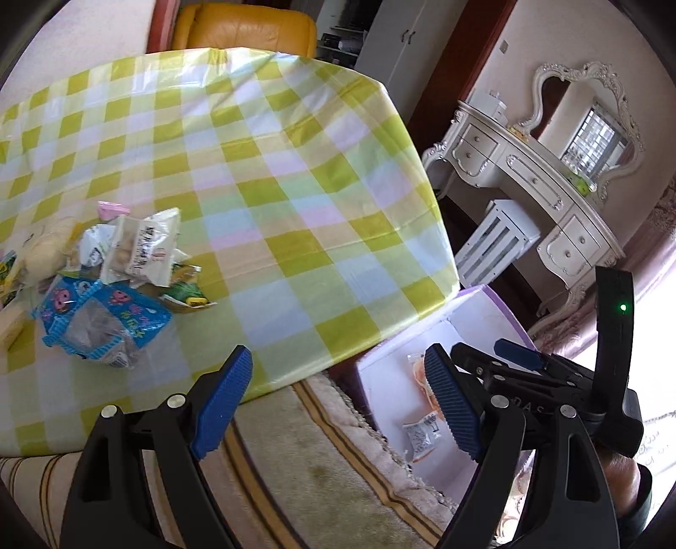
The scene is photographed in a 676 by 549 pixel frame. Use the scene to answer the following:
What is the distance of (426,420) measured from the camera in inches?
12.30

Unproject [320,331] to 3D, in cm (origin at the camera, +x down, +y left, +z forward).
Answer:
(4.3, 1.6, 22.1)

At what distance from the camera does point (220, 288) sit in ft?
0.706

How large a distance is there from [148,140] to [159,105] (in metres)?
0.109

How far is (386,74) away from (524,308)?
197.6 centimetres

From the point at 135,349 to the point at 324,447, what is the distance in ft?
0.484

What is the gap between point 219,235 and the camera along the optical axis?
0.816 ft

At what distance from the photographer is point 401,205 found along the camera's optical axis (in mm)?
336

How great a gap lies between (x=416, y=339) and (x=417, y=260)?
6.29 inches

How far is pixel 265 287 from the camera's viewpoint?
0.231 metres

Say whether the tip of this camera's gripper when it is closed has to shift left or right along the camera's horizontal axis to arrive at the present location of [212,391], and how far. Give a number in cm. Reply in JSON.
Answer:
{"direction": "left", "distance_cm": 4.3}

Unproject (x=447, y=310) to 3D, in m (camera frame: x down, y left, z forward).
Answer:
(0.048, -0.176, 0.397)

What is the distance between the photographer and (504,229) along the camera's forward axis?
966 millimetres

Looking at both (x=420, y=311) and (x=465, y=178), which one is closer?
(x=420, y=311)

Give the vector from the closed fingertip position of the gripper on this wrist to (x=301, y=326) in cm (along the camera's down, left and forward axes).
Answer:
(0.4, 3.1, 8.8)

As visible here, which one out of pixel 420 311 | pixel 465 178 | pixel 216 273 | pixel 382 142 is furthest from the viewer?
pixel 465 178

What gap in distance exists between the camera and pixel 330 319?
0.761 feet

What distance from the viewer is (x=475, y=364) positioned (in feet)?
0.523

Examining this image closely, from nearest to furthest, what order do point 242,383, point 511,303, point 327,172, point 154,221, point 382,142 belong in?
point 242,383, point 154,221, point 382,142, point 327,172, point 511,303

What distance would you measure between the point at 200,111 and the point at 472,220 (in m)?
1.783

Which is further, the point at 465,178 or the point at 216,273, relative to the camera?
the point at 465,178

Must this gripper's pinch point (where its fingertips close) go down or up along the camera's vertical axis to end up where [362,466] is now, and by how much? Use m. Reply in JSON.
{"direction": "down", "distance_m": 0.079}

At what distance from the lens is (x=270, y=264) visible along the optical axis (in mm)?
248

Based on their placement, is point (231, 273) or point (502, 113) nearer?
point (231, 273)

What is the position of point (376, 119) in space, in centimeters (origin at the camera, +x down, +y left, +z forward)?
(-23.9, -5.6, 33.0)

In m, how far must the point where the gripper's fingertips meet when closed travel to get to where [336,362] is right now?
0.094
